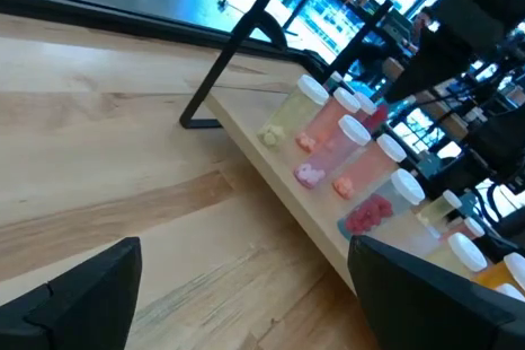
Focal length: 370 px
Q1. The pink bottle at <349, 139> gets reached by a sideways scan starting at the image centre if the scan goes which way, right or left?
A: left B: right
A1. B

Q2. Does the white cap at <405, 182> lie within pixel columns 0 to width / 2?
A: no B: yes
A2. A

